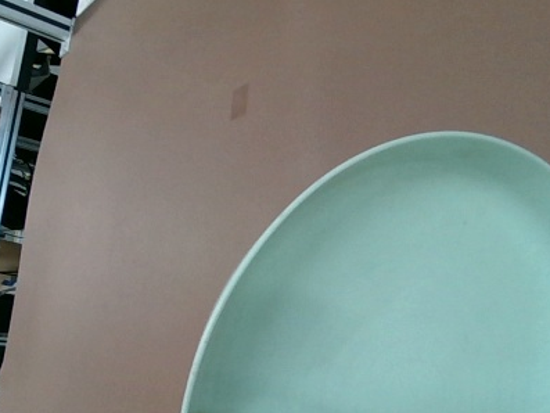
If you stretched a string from pixel (186, 106) straight to pixel (2, 94), how long would it be? Round it.
145 cm
Estimate depth: pixel (216, 28). Round it.
54 cm
Pixel (2, 94) and pixel (186, 106): which of them is farther from the lens?
Pixel (2, 94)
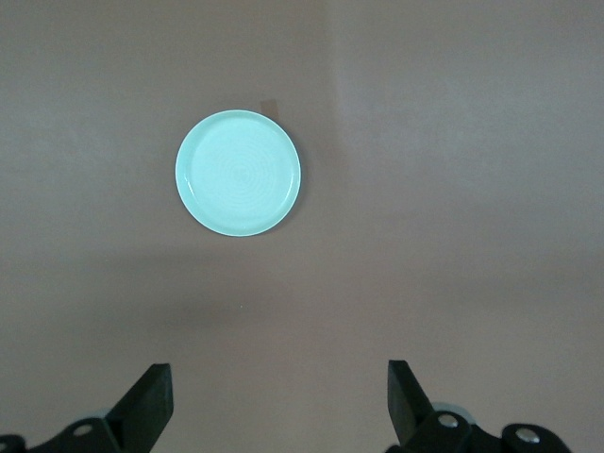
If you stretched a string from pixel (212, 255) straight to pixel (237, 312), how long would it be? Round it.
10 cm
Estimate depth: pixel (77, 58). Round it.
53 cm
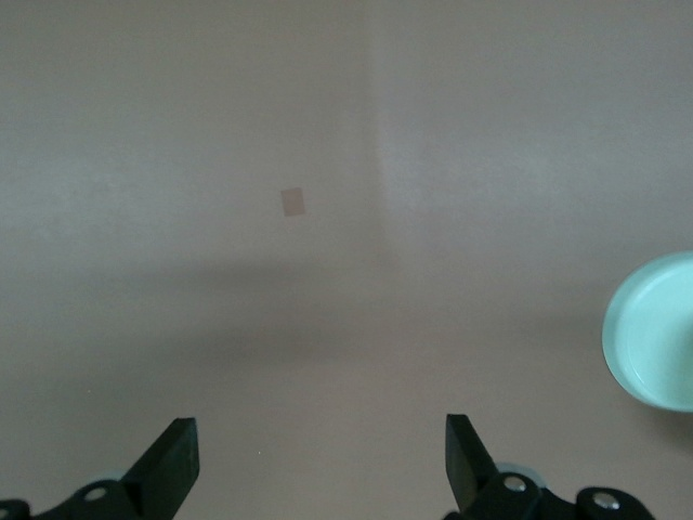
If you stretched a string from pixel (134, 275) straight to pixel (663, 325), how long would it be? Round it.
60 cm
Estimate depth: pixel (250, 22). Round it.
45 cm
